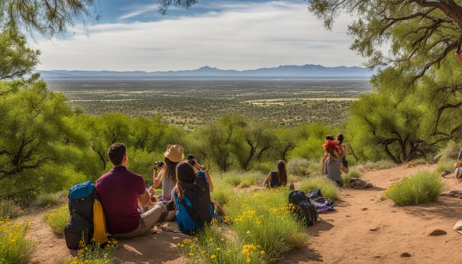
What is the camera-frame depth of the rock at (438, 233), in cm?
510.9
